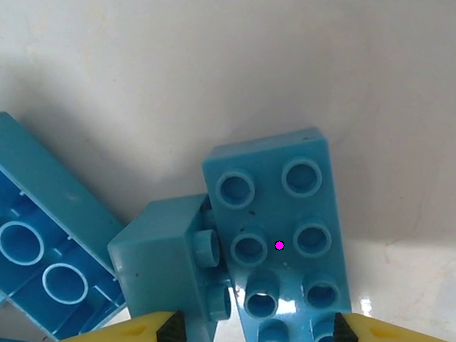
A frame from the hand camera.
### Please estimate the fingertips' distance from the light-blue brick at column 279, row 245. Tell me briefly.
Close to 2.2 centimetres.

